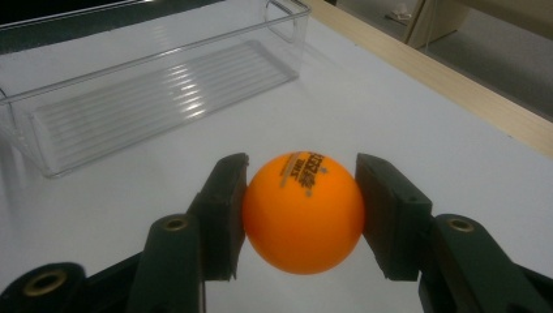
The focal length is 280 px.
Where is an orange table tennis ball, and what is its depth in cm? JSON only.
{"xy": [301, 206], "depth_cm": 6.9}
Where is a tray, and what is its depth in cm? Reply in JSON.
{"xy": [206, 69], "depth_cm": 30.8}
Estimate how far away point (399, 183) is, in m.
0.08
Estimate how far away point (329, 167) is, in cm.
7.7
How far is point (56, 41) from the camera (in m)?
0.24
